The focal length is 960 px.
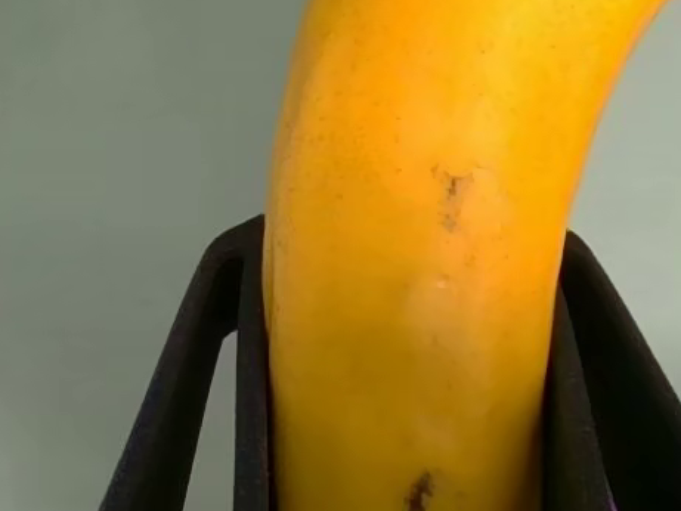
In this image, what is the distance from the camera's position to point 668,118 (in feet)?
0.634

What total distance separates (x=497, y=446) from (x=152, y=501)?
30mm

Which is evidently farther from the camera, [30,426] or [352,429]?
[30,426]

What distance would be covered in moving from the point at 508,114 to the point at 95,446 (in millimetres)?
142

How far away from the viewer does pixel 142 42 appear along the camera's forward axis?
20.0 centimetres

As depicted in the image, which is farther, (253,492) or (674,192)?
(674,192)

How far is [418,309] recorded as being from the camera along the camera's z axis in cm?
8.2

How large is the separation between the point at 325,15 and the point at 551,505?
4.8 cm

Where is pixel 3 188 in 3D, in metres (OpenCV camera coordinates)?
(-0.071, -0.014, 0.201)

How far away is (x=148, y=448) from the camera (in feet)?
0.277

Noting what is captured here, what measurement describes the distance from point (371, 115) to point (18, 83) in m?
0.140

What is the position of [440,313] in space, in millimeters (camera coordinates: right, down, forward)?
(8, 5, 82)

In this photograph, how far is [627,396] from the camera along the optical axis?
0.093 metres

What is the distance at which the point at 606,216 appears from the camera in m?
0.193

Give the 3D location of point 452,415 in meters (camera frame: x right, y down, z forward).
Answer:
(0.010, 0.014, 0.083)

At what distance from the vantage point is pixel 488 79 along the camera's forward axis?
81mm

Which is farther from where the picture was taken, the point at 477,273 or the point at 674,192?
the point at 674,192

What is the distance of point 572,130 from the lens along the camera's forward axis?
0.282 ft

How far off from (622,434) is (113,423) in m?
0.129

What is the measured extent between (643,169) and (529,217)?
11.8cm

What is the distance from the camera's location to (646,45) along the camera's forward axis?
0.636 ft
